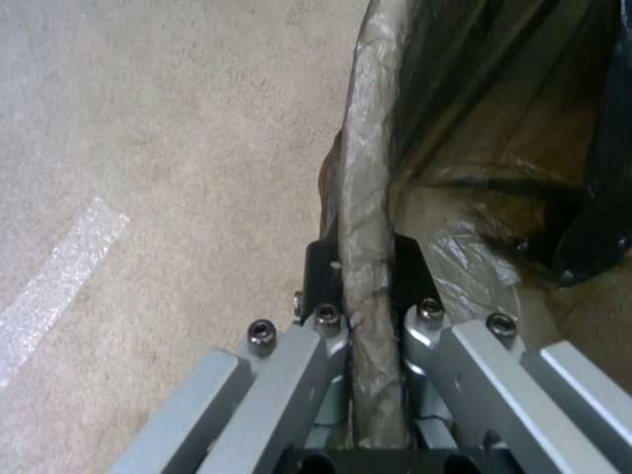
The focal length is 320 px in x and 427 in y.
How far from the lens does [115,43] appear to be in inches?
15.60

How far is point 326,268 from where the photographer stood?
0.114 m

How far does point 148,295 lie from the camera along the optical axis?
1.038 feet

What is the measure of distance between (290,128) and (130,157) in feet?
0.589

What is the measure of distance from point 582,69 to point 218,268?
0.301 m

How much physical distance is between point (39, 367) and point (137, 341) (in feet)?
0.284

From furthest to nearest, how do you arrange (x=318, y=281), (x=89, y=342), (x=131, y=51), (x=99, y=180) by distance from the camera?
(x=131, y=51)
(x=99, y=180)
(x=89, y=342)
(x=318, y=281)

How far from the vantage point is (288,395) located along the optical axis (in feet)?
0.234

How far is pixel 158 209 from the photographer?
34.2 cm

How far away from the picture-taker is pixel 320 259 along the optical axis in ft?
0.387

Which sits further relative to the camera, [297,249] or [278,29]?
[278,29]

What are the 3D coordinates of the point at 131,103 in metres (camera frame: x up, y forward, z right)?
(0.123, 0.375, -0.213)

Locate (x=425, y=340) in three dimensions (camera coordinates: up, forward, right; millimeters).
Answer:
(-21, 92, 32)

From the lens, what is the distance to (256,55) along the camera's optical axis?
0.400 m

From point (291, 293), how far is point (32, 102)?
1.127ft

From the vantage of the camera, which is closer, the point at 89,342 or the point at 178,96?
the point at 89,342

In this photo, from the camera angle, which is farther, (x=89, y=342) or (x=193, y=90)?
(x=193, y=90)

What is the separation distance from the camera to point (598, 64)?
0.573 ft

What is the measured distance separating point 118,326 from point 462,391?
0.320 m

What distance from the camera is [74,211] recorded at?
0.337 metres

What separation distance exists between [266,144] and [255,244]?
0.091m

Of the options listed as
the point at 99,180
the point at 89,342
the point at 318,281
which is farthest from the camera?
the point at 99,180

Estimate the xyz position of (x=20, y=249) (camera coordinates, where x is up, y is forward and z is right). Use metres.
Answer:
(-0.004, 0.323, -0.295)
